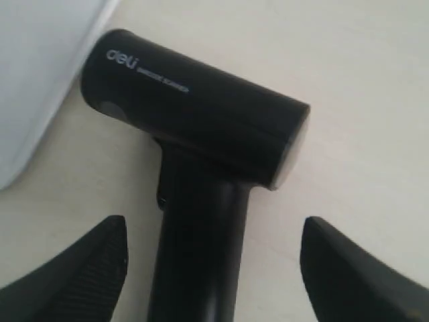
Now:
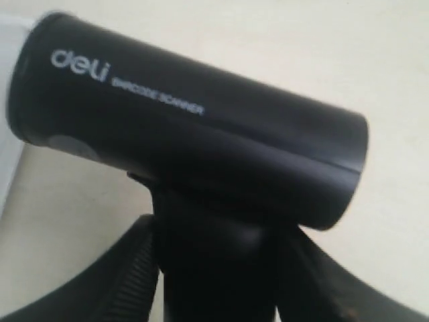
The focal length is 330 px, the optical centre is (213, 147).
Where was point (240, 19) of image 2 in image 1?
out of view
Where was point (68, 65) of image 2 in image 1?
moved
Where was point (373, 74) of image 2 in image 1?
out of view
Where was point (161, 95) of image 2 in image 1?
moved
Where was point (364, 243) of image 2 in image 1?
[402, 217]
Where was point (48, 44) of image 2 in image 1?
moved
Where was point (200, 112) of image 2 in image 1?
moved
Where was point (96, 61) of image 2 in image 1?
moved
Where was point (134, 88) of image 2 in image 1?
moved
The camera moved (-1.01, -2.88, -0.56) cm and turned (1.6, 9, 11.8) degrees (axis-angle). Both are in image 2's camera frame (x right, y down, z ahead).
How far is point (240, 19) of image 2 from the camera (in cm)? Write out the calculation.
In image 1: out of view, so can't triangulate
Depth by eye ≈ 21.5 cm
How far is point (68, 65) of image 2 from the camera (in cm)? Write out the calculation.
In image 1: it moved, so can't triangulate
Depth by eye ≈ 8.6 cm
